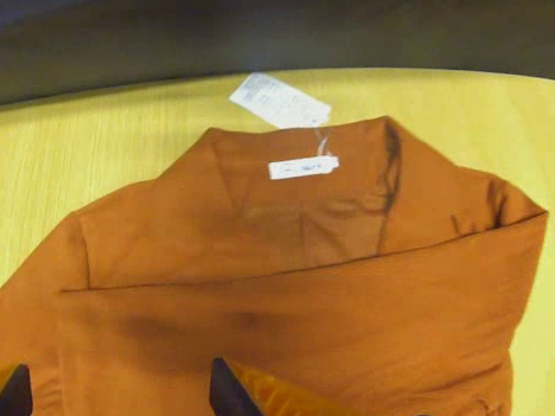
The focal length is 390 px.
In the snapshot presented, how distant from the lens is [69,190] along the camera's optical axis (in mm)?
312

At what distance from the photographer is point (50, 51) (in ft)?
0.735

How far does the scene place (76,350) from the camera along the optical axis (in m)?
0.251

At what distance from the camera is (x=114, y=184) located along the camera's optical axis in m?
0.316

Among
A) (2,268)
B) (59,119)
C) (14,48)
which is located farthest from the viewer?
(59,119)

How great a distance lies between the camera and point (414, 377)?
264mm

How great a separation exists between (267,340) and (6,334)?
22.2 centimetres

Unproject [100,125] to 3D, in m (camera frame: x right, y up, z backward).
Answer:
(-0.169, 0.094, -0.336)

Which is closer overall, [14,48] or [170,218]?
[14,48]

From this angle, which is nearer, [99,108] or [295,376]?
[295,376]

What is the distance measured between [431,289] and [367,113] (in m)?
0.187

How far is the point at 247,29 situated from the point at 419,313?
0.895 ft

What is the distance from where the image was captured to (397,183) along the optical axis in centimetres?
31.9

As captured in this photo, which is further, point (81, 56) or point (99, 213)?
point (99, 213)

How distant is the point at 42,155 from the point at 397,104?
0.365 meters

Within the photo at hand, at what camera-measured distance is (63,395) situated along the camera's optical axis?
23.9cm

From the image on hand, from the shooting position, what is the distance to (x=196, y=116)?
0.344m

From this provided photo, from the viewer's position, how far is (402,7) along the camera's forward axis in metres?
0.240

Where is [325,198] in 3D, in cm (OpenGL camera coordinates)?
(4.1, 0.8, -31.8)

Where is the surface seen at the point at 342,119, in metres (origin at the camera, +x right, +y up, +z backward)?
(0.066, 0.091, -0.352)

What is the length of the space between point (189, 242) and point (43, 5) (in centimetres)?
21.7

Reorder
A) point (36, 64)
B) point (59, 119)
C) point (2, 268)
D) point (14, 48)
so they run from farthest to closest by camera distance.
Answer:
point (59, 119)
point (2, 268)
point (36, 64)
point (14, 48)

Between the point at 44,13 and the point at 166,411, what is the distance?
0.324m
